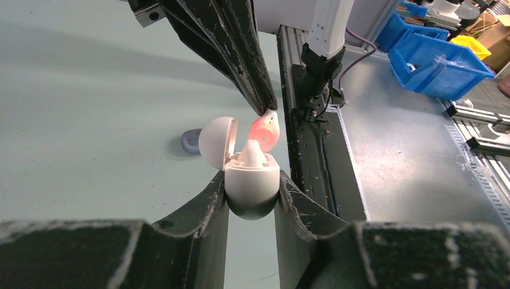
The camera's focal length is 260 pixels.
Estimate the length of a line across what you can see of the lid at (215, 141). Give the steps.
Physical size ≈ 1.8 cm
Edge pixels: (198, 139), (234, 145)
Size in pixels = sqrt((234 - 198)^2 + (145 - 139)^2) = 36 px
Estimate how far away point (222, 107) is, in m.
0.566
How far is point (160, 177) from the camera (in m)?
0.434
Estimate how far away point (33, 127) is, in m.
0.431
